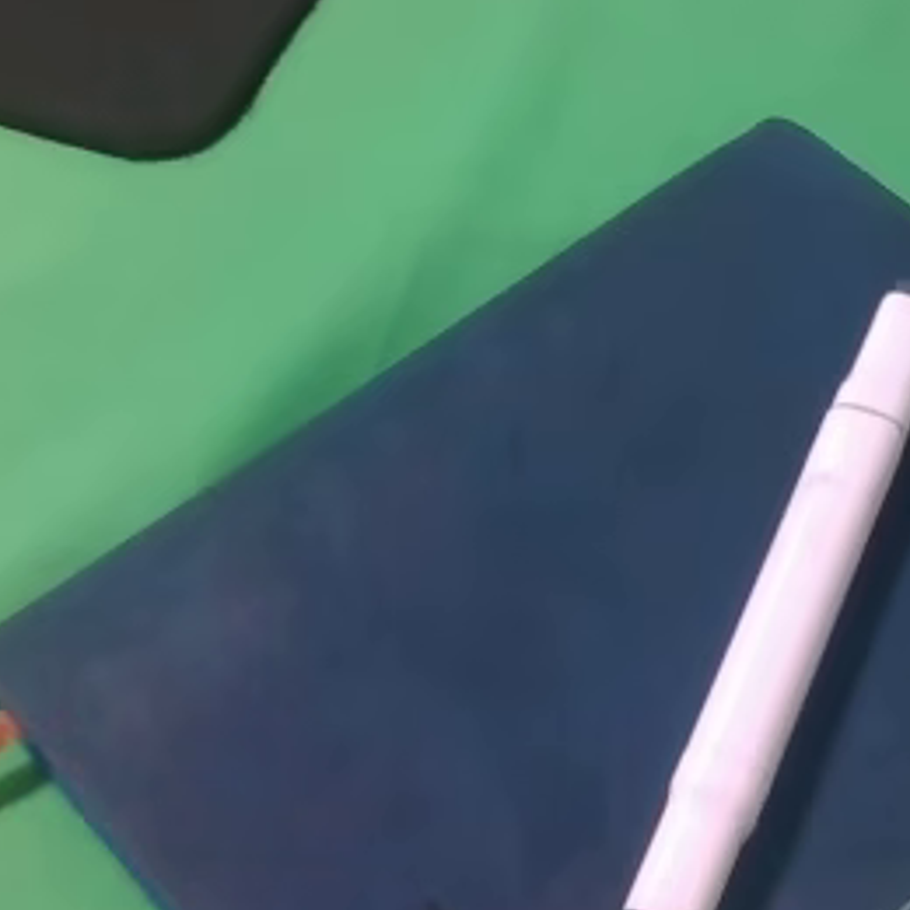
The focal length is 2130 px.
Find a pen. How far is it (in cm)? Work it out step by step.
Pixel: (789, 621)
Edges: (743, 616), (824, 649)
Size in pixels = sqrt((824 - 743)^2 + (649 - 616)^2) = 87 px
Physical size: about 1.6 cm
Depth = focal length * physical size / size in pixels = 2130 * 1.6 / 87 = 39.2 cm
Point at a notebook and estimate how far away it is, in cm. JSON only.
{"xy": [369, 708], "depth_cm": 39.1}
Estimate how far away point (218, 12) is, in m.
0.529
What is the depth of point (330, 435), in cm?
43.3
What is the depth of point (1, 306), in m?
0.475
